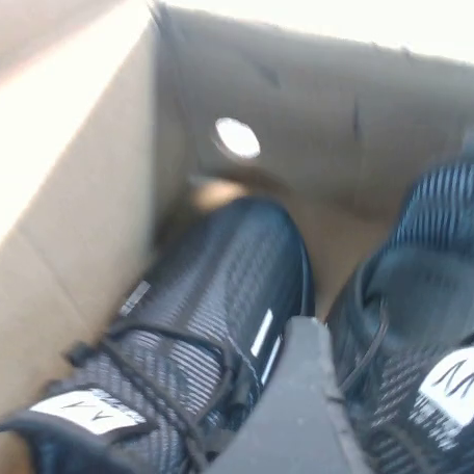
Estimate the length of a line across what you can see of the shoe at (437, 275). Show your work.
True size ≈ 6.8 cm
Opposite edges: (409, 195), (461, 343)
Size in pixels = √((461 − 409)² + (343 − 195)²) = 157 px
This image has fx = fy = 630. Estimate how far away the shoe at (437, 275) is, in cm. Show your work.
Depth = focal length × true size / size in pixels = 630 × 6.8 / 157 = 27.3 cm
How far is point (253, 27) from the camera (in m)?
0.280
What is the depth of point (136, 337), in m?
0.269
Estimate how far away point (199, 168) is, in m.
0.394
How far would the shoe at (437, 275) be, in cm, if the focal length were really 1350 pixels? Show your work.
Depth = focal length × true size / size in pixels = 1350 × 6.8 / 157 = 58.5 cm
